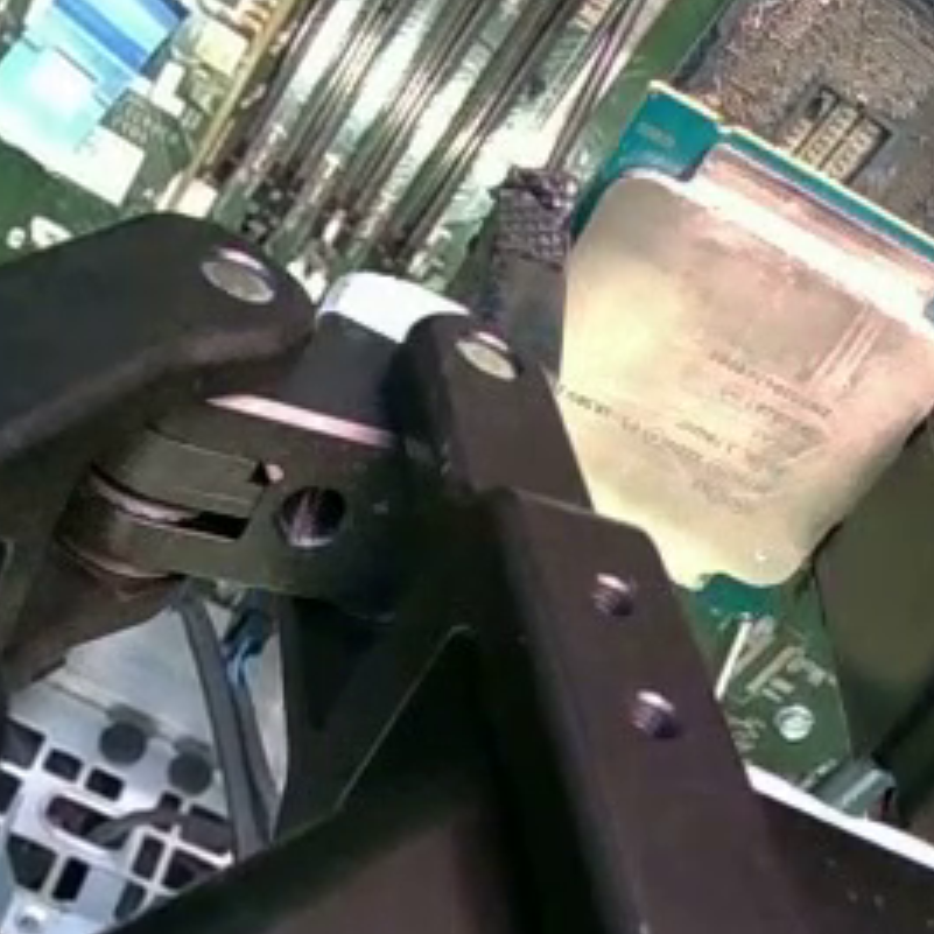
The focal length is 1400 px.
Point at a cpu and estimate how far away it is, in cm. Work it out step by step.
Position in the image: (743, 295)
Opposite edges: (566, 268), (889, 456)
Apparent size = sqrt((889 - 566)^2 + (456 - 268)^2) = 374 px
Actual size ≈ 4.1 cm
Distance = focal length * actual size / apparent size = 1400 * 4.1 / 374 = 15.3 cm
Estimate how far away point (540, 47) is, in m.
0.21
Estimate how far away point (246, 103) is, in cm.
21.4
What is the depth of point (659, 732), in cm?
7.9
